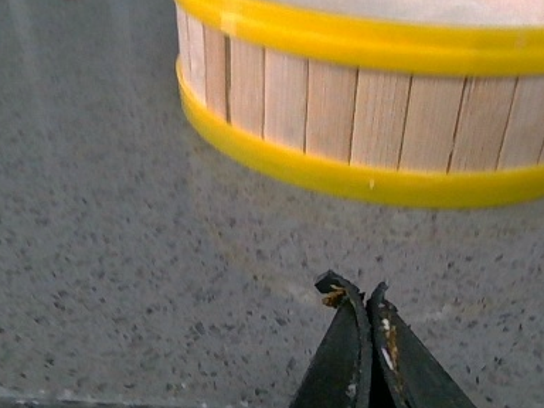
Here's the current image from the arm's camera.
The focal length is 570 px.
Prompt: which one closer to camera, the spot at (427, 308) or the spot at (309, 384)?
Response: the spot at (309, 384)

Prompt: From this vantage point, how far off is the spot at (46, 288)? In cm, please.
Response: 17.4 centimetres

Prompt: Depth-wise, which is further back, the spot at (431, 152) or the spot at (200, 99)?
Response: the spot at (200, 99)

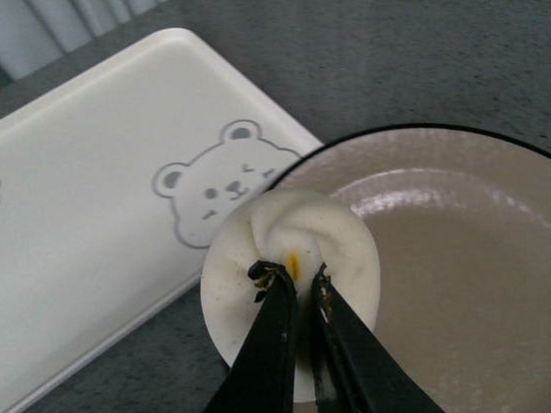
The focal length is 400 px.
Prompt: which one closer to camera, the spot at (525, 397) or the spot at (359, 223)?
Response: the spot at (359, 223)

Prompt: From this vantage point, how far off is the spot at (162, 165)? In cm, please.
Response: 33.9 centimetres

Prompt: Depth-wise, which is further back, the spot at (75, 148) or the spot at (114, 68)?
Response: the spot at (114, 68)

